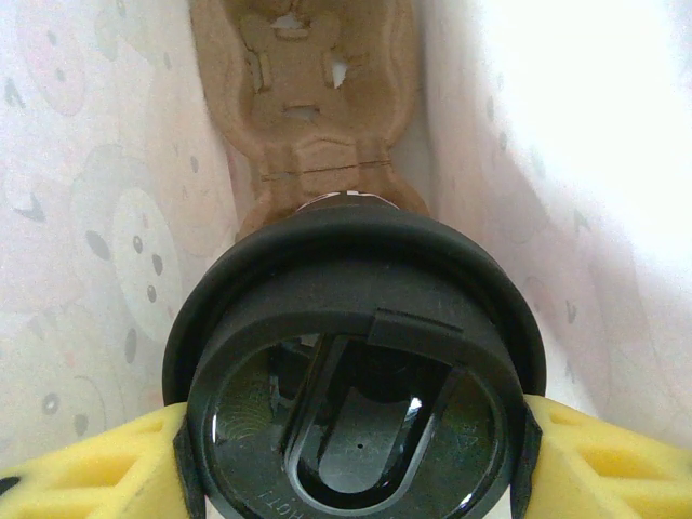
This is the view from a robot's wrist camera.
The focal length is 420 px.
depth from camera for the takeout coffee at (351,357)
I need it in m.
0.08 metres.
Depth estimate for point (263,442), please. I need it in m.
0.08 metres.
the depth at point (473,449)? I need it in m.
0.08 metres.
What's the as-the-crow-flies distance from the takeout coffee at (351,357) to point (478,297)? I need it in m.
0.03 metres.
Tell me how far it is between point (119,465) and point (473,449). I need it in m.
0.06 metres.
Point (394,455) — depth? I need it in m.
0.08 metres.
Point (402,288) and point (263,442): distance? I need it in m.
0.04 metres.
Roughly how far is point (394,455) from point (399,309) in the actual scene? I need it in m.
0.03 metres.
